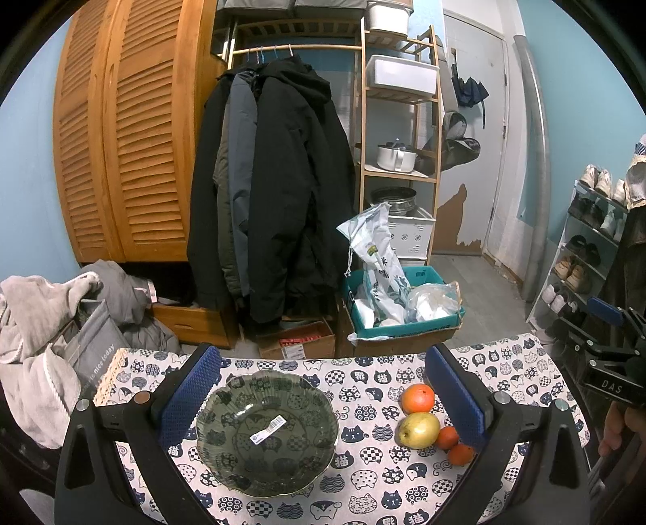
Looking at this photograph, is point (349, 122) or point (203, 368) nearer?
point (203, 368)

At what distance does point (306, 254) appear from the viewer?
746mm

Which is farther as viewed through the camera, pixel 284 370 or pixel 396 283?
pixel 396 283

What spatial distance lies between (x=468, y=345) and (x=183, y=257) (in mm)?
1280

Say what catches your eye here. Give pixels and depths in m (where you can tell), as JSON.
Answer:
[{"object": "barcode sticker", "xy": [271, 426], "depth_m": 0.386}, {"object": "cat-print tabletop", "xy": [376, 485]}]

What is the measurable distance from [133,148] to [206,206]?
1.175 ft

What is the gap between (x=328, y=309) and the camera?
101.0 cm

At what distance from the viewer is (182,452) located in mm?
313

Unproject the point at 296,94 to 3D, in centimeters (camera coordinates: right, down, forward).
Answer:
(-6.5, -47.6, 53.7)

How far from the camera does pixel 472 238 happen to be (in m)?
1.770

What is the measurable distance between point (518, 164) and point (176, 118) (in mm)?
2072

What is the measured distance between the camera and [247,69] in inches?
20.92

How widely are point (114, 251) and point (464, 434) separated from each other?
1.077m

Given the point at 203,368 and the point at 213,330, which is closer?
the point at 203,368

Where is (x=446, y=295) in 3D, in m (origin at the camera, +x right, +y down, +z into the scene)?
(0.381, 0.071, 0.684)

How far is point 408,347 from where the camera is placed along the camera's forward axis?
0.696 metres

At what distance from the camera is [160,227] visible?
0.683 m

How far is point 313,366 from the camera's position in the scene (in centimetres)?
49.5
